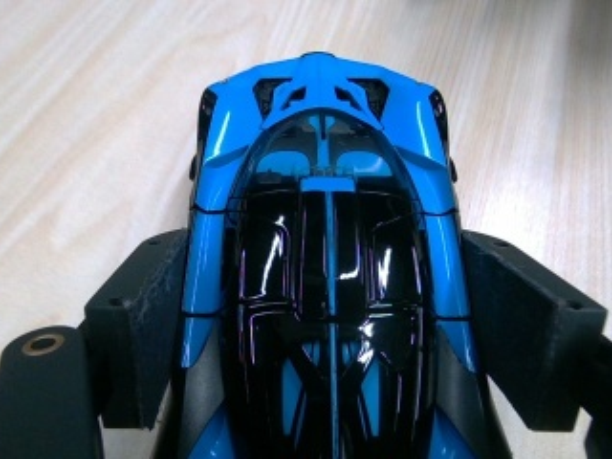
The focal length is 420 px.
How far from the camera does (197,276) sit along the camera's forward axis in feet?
0.27

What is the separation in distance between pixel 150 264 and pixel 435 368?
0.05 m

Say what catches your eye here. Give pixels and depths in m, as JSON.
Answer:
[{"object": "car", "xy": [324, 249], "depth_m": 0.078}]

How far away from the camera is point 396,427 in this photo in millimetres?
70

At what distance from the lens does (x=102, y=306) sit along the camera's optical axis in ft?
0.20

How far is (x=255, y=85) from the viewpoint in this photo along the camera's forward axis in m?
0.10

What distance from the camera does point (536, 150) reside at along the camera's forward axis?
0.491 ft

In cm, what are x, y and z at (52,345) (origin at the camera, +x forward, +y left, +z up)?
(6.1, 3.9, -1.8)

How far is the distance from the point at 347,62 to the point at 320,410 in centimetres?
8.7

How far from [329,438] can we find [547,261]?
0.319 ft

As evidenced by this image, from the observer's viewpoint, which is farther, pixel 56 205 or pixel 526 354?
pixel 56 205

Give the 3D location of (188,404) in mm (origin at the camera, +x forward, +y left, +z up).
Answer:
(71, 21, -30)

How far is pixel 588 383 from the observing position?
6.5cm

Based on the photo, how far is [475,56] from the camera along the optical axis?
0.559 feet

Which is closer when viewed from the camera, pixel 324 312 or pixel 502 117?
pixel 324 312

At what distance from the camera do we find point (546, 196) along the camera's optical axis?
0.14 m

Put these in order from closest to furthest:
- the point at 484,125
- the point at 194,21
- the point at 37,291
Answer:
the point at 37,291
the point at 484,125
the point at 194,21

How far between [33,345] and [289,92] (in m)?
0.08
